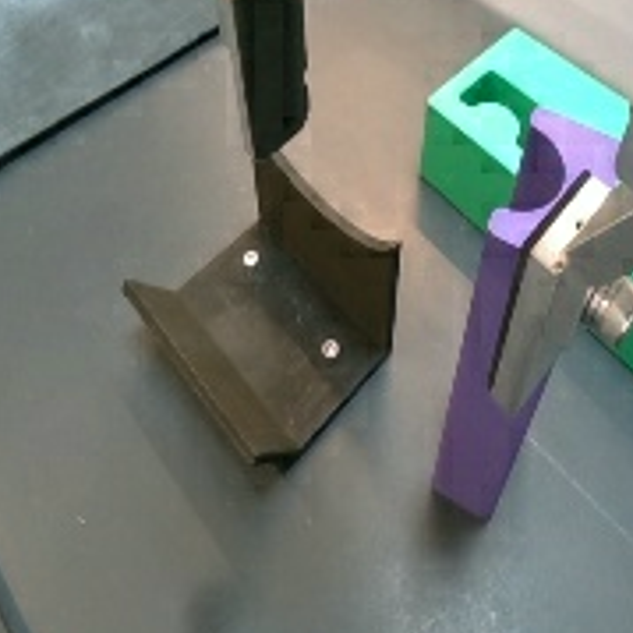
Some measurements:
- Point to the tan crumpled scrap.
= Tan crumpled scrap not found
- How far is pixel (588, 12) to the dark fixture at (270, 334)? Measure in metres.
= 0.283
